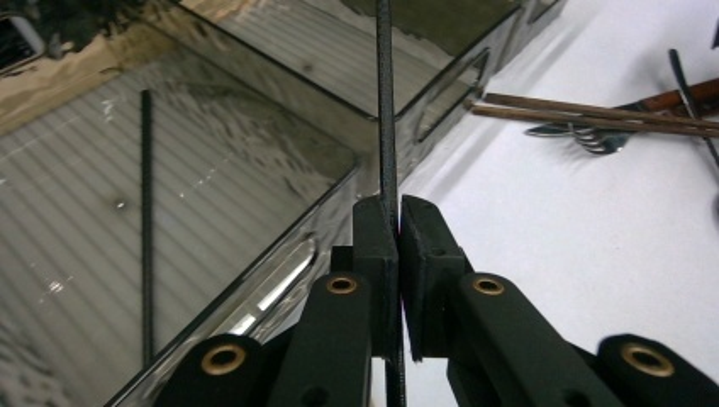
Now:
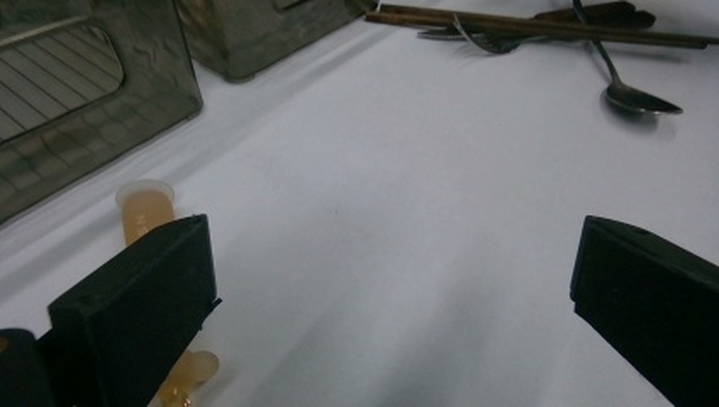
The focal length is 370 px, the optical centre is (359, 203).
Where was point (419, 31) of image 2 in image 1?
[527, 127]
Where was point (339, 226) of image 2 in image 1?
hidden
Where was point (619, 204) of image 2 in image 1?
out of view
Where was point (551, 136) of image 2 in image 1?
[666, 261]
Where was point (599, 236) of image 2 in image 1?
on the gripper
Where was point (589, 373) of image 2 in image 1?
out of view
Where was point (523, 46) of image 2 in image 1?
[629, 142]
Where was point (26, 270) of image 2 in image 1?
out of view
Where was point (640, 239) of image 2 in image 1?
on the gripper
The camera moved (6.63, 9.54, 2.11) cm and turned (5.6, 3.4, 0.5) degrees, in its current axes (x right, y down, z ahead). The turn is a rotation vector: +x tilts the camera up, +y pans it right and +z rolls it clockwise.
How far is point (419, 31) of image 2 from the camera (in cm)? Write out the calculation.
Match in image 1: (527, 127)
Lens distortion: small
With the camera's turn undone = (527, 127) rotated by (-5.6, -3.4, -0.5) degrees = (498, 164)
Disparity in y = 164 - 31 = 133 px
Pixels from centre = 164 - 203 = -39 px
Depth = (focal length * move down - pixels from centre * move ahead) / disparity = (370 * 9.54 - (-39) * 2.11) / 133 = (3529.8 - (-82.29)) / 133 = 3612.09 / 133 = 27.2 cm
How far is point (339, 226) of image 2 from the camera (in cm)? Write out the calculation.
Match in image 1: hidden, so can't triangulate
Estimated depth ~ 16.0 cm
